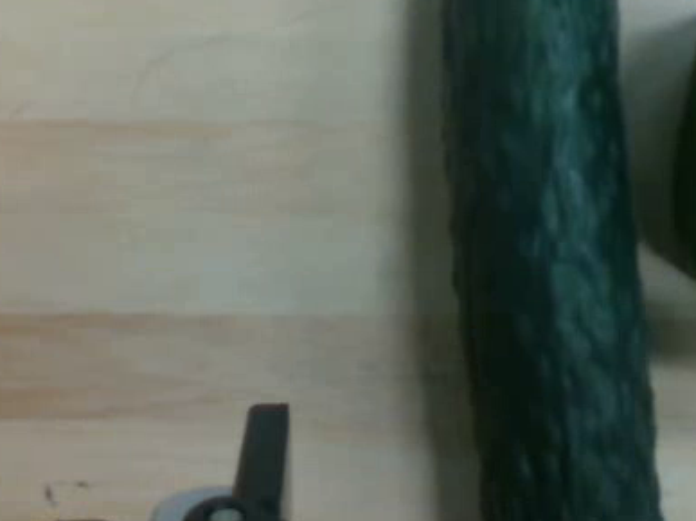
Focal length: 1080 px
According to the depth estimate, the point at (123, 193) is 248 mm from the camera.
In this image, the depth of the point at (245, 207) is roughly 246 mm.
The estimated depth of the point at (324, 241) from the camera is 244 mm.
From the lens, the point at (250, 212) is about 246 mm away.
